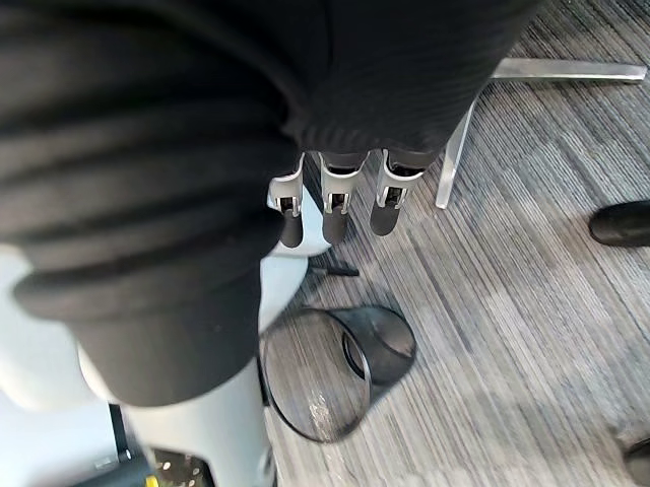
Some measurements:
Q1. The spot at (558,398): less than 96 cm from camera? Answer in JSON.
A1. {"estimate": true}

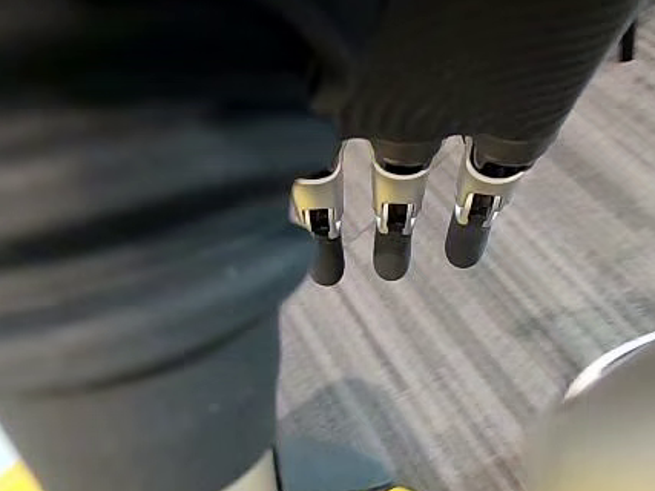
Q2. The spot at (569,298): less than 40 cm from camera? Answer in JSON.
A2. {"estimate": false}

